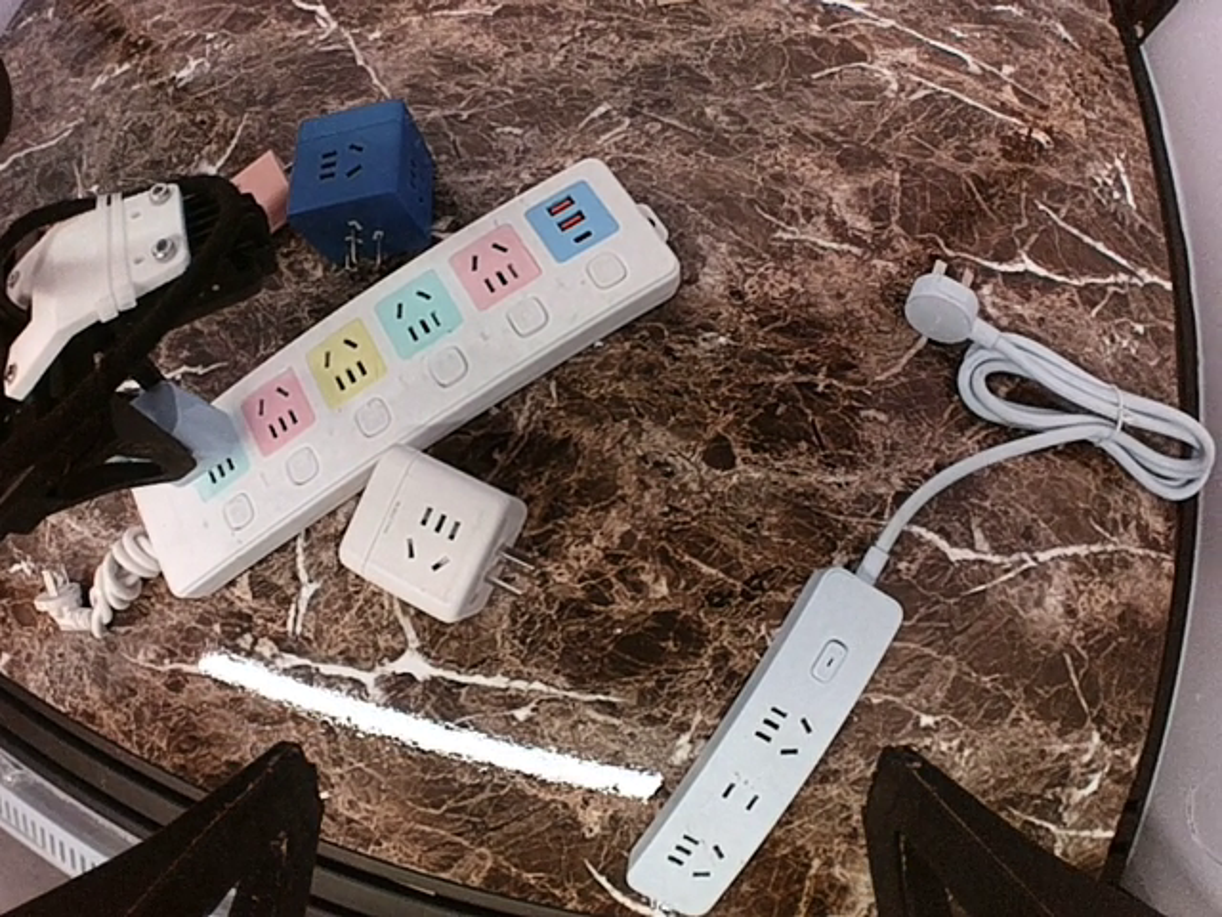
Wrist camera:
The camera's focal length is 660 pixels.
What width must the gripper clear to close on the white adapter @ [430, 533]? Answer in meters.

0.061 meters

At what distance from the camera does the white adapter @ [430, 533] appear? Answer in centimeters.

25.0 centimeters

